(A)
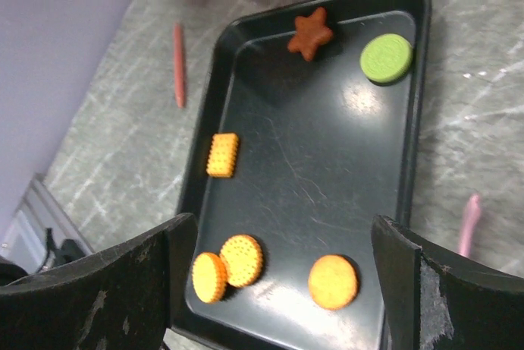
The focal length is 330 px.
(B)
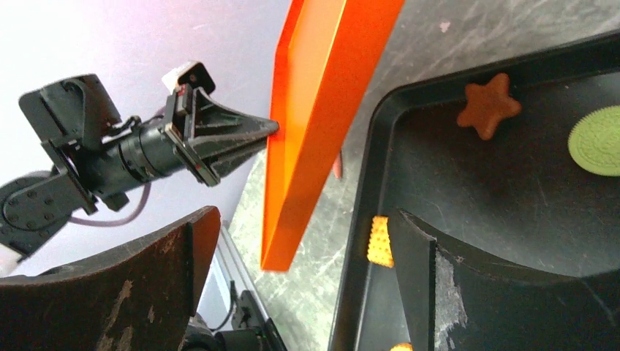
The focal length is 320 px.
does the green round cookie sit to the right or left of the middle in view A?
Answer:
right
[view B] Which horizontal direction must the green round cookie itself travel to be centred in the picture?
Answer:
left
